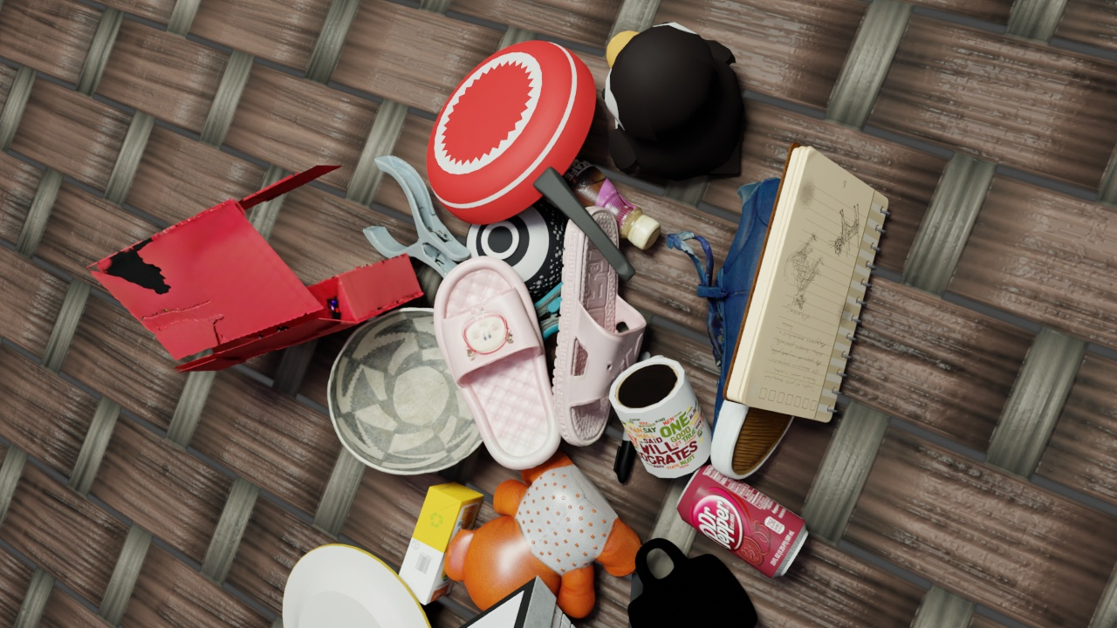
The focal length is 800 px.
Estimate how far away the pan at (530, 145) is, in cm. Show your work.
Endpoints: (491, 55), (629, 278)
Real span ~ 25.8 cm
Span in pixels = sqrt((629 - 491)**2 + (278 - 55)**2) = 262 px
Distance from the camera = focal length * real span / span in pixels = 800 * 25.8 / 262 = 78.8 cm
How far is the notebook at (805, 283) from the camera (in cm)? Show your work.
Endpoints: (842, 167), (775, 412)
Real span ~ 22.8 cm
Span in pixels = sqrt((842 - 775)**2 + (412 - 167)**2) = 254 px
Distance from the camera = focal length * real span / span in pixels = 800 * 22.8 / 254 = 71.8 cm
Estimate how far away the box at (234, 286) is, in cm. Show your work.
Endpoints: (90, 267), (419, 296)
Real span ~ 33.3 cm
Span in pixels = sqrt((419 - 90)**2 + (296 - 267)**2) = 330 px
Distance from the camera = focal length * real span / span in pixels = 800 * 33.3 / 330 = 80.7 cm
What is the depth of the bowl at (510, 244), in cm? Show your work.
Endpoints: (471, 225), (554, 287)
Real span ~ 11.2 cm
Span in pixels = sqrt((554 - 471)**2 + (287 - 225)**2) = 104 px
Distance from the camera = focal length * real span / span in pixels = 800 * 11.2 / 104 = 86.2 cm
